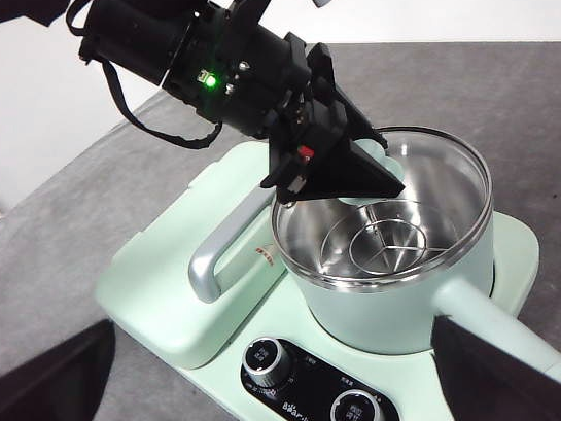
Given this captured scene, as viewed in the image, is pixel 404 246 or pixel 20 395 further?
pixel 404 246

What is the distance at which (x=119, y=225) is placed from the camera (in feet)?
2.236

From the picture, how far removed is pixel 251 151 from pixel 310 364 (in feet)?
0.879

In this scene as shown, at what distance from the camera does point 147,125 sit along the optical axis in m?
0.901

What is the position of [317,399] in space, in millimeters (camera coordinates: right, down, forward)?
(26, 136, 330)

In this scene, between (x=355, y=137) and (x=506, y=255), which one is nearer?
(x=355, y=137)

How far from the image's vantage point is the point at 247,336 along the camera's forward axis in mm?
394

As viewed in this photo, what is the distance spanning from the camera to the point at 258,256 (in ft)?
1.352

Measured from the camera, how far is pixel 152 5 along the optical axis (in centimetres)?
24.3

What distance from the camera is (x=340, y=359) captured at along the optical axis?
35.0 cm

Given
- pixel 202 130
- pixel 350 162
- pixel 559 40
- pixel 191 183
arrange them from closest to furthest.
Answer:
1. pixel 350 162
2. pixel 191 183
3. pixel 559 40
4. pixel 202 130

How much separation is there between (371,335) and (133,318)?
0.213 meters

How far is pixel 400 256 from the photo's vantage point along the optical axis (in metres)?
0.385

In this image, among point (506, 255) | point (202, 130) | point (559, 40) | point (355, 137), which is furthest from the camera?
point (202, 130)

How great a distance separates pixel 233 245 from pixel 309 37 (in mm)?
637

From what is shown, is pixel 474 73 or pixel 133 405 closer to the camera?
pixel 133 405

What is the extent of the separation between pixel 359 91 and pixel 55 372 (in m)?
0.688

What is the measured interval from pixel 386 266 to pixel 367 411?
12.5 centimetres

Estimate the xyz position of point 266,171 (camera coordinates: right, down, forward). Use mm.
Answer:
(-15, -42, 496)

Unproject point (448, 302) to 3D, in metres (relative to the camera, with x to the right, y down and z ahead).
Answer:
(0.105, 0.058, 0.292)

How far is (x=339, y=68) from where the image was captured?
0.800m

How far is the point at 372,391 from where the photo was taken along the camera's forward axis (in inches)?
12.57

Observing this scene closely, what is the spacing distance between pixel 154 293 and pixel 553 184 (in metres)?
0.402
